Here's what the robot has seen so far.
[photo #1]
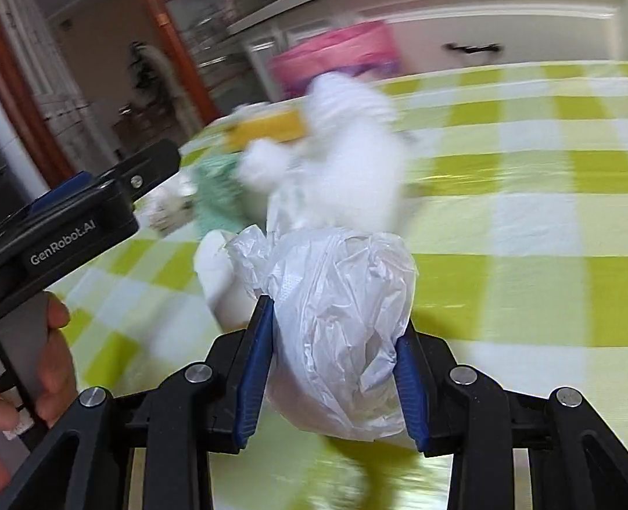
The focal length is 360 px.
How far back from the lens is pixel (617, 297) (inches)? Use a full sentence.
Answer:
The range from the camera to pixel (617, 297) is 5.2 in.
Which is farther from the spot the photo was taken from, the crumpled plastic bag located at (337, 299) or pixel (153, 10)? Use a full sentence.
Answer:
Between the crumpled plastic bag located at (337, 299) and pixel (153, 10), the one lying at greater depth is pixel (153, 10).
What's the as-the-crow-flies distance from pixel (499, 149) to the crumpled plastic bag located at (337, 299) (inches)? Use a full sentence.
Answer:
In the real scene, pixel (499, 149) and the crumpled plastic bag located at (337, 299) are separated by 9.2 in, point to point.
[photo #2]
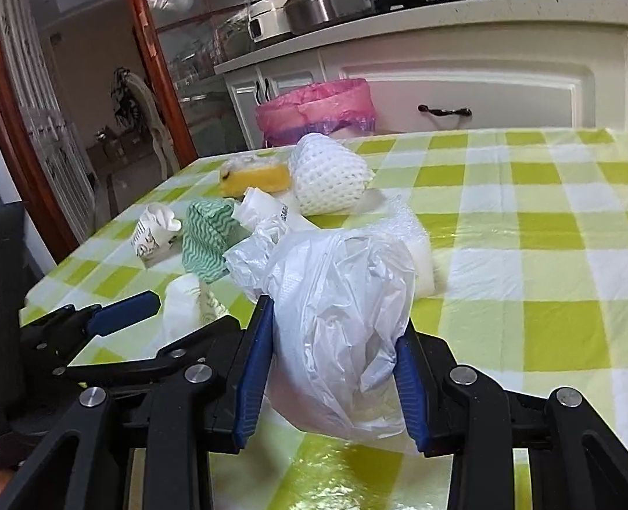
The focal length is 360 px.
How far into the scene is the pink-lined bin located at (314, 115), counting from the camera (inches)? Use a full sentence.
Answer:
The distance between the lens and the pink-lined bin located at (314, 115) is 24.5 in.
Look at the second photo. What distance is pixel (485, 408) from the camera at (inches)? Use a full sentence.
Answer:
From the look of it, pixel (485, 408) is 2.6 in from the camera.
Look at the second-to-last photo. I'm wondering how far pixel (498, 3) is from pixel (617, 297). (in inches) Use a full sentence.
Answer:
The straight-line distance between pixel (617, 297) and pixel (498, 3) is 20.9 in.
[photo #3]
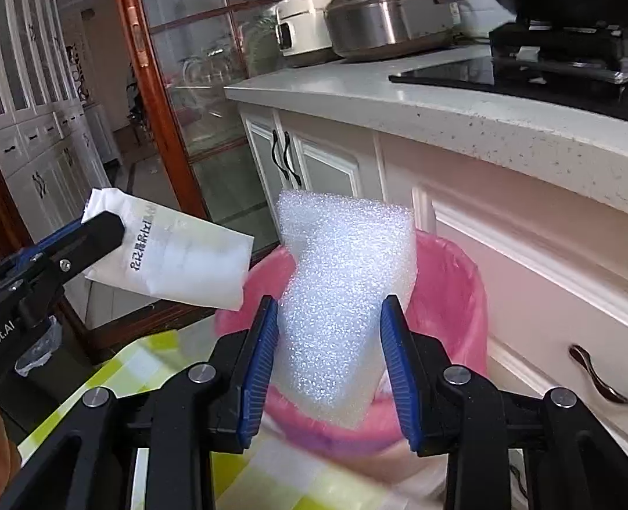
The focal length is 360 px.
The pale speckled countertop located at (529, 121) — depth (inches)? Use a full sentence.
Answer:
From the look of it, the pale speckled countertop located at (529, 121) is 8.4 in from the camera.
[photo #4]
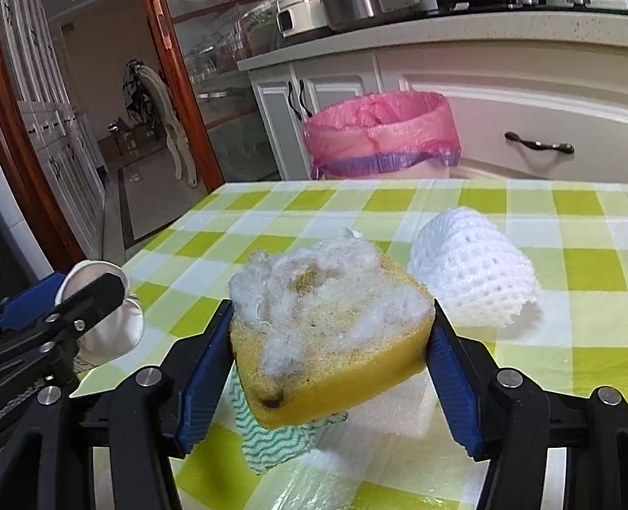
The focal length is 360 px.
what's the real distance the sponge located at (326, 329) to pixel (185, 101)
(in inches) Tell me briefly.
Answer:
Straight-line distance, the sponge located at (326, 329) to pixel (185, 101): 57.3 in.
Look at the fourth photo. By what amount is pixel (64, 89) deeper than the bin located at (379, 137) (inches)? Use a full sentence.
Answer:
The range offset of pixel (64, 89) beyond the bin located at (379, 137) is 86.4 in.
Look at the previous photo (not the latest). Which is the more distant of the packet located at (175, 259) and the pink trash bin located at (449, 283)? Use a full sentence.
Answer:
Of the two, the packet located at (175, 259) and the pink trash bin located at (449, 283), the farther is the pink trash bin.
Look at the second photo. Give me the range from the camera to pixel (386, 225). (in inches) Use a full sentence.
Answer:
From where the picture was taken, pixel (386, 225) is about 9.5 in away.
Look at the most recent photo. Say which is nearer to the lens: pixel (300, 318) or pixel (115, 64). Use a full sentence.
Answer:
For pixel (300, 318) versus pixel (115, 64), closer to the camera is pixel (300, 318).
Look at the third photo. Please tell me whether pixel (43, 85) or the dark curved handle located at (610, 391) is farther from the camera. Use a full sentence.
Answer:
Of pixel (43, 85) and the dark curved handle located at (610, 391), the one sitting further away is pixel (43, 85).
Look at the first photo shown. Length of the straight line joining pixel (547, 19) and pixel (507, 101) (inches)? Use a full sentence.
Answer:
The 3D distance between pixel (547, 19) and pixel (507, 101) comes to 9.3 in.
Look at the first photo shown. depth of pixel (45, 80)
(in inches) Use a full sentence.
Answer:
The photo places pixel (45, 80) at a depth of 66.4 in.
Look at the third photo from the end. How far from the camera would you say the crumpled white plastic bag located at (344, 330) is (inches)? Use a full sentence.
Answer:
From the lens, the crumpled white plastic bag located at (344, 330) is about 3.9 in away.
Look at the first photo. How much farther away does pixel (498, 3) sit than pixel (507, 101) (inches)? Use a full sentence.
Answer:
Relative to pixel (507, 101), pixel (498, 3) is further back by 4.1 in.
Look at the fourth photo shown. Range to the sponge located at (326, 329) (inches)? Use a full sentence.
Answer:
Along the camera's viewing axis, the sponge located at (326, 329) is 4.1 in out.
